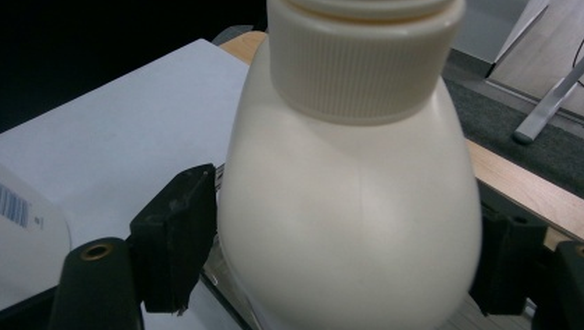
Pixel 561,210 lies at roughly 278 millimeters from the camera.
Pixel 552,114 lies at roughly 1194 millimeters from the camera.
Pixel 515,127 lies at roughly 1203 millimeters from the camera.
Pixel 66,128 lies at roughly 320 millimeters from the camera.
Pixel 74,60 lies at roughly 1018 millimeters from the camera.
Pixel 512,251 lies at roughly 68 millimeters from the camera.
